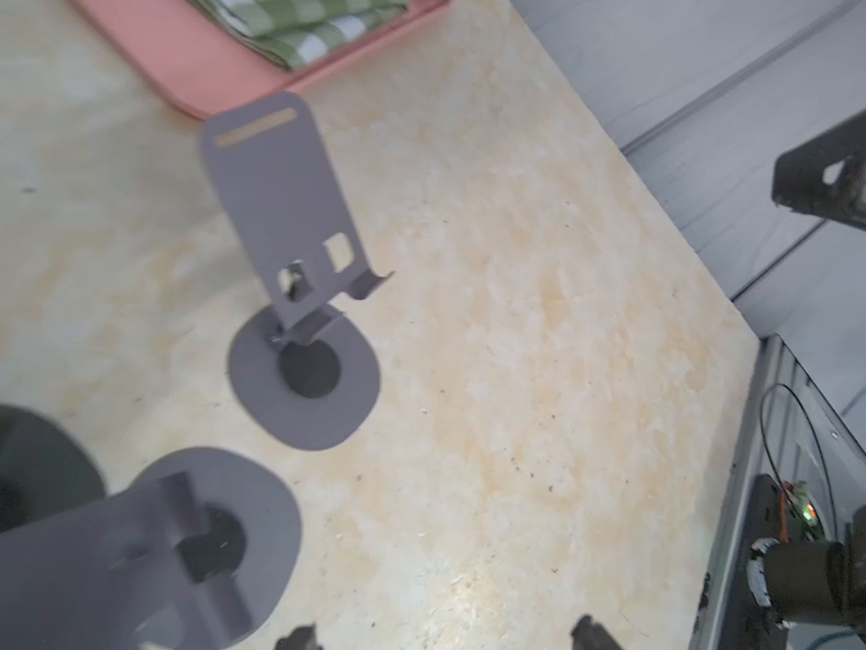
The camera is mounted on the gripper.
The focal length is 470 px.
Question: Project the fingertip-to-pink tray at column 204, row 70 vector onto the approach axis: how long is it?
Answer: 266 millimeters.

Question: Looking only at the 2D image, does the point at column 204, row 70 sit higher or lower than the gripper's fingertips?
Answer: Higher.

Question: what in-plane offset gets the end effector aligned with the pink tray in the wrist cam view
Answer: Left by 139 millimeters, up by 115 millimeters.

